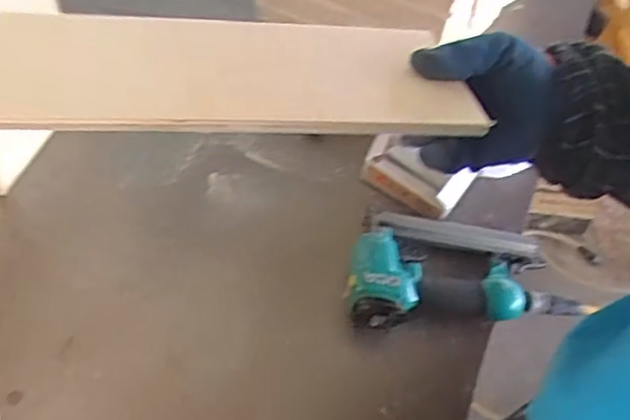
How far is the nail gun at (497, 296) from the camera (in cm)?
73.3
